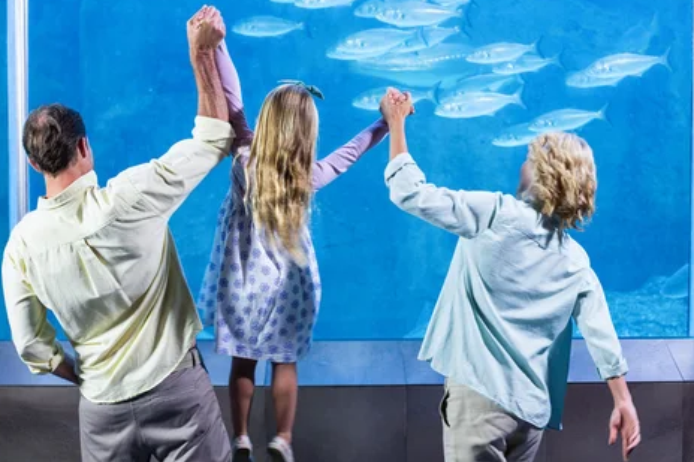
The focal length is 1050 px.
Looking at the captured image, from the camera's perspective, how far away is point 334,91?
664 centimetres

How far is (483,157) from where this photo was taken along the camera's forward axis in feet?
21.3

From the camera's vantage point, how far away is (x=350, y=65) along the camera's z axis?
6.09 m

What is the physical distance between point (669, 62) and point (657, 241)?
106cm

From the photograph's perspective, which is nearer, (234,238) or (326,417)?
(234,238)

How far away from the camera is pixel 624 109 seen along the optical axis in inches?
273

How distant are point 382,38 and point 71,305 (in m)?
3.57

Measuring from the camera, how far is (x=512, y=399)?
9.19 ft

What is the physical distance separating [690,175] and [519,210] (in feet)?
7.58

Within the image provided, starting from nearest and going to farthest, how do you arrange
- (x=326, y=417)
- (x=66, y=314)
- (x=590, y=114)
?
(x=66, y=314), (x=326, y=417), (x=590, y=114)

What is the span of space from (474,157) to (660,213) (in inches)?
45.8

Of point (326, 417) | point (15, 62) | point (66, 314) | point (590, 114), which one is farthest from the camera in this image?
point (590, 114)

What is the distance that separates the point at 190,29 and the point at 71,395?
1.55 metres

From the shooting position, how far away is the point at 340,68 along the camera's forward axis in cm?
616

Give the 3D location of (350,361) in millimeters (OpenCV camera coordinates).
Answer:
(14, 484, 3907)

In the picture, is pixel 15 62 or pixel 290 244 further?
pixel 15 62

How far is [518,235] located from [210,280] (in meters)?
0.95

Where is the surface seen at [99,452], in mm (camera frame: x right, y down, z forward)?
(-644, 576, 2750)

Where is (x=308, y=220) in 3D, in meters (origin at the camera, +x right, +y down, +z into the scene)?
(-0.11, -0.03, 3.08)

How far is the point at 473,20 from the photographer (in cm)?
605

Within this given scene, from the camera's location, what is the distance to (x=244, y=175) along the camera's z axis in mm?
3035

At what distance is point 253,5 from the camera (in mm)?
6121

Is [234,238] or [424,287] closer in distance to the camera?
[234,238]
